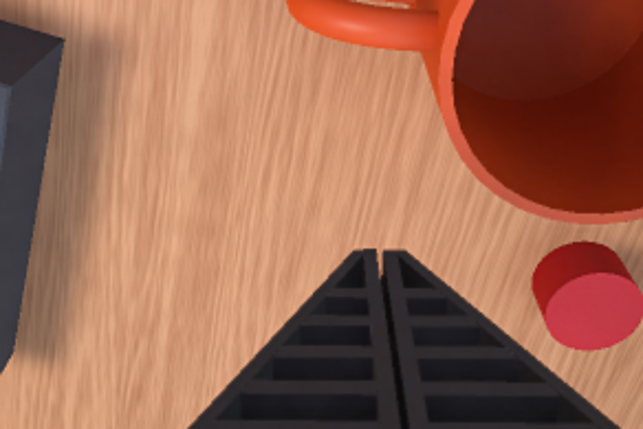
Relative to my fingers, the cap is on my right.
The left/right displacement of the mug relative to the tool tip is 3 inches right.
From the fingertips, the distance to the spot at pixel [421, 115] comes to 5 inches.
